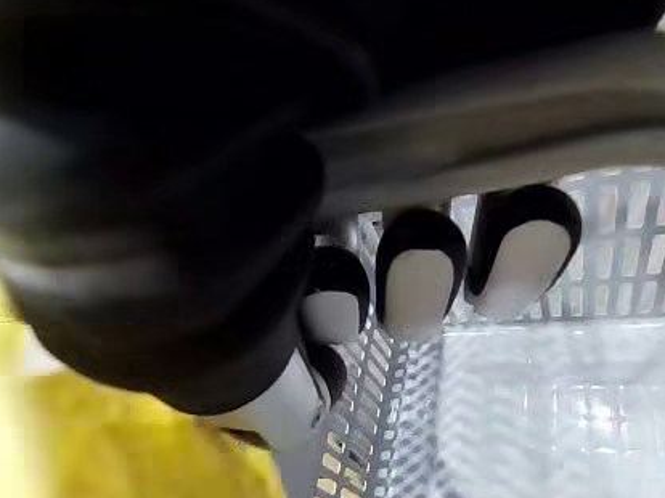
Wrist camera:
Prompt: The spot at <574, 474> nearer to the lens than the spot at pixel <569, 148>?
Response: no

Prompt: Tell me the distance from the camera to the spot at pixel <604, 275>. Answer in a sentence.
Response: The estimated depth of the spot at pixel <604, 275> from the camera is 319 millimetres.

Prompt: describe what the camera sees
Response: A black robotic hand with pale fingertip pads is close to the camera by a greyish bar, with a perforated light grey plastic basket behind it and something yellow at the lower left.

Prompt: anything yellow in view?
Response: Yes, there's a bright yellow area at the lower left.

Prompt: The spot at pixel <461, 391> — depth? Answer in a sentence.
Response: The picture puts the spot at pixel <461, 391> at a depth of 352 millimetres.

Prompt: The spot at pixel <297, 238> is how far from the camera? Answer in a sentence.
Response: The spot at pixel <297, 238> lies at roughly 69 millimetres from the camera.

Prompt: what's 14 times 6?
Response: 14 times 6 is 84.

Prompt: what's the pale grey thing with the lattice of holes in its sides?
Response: It's a plastic basket.

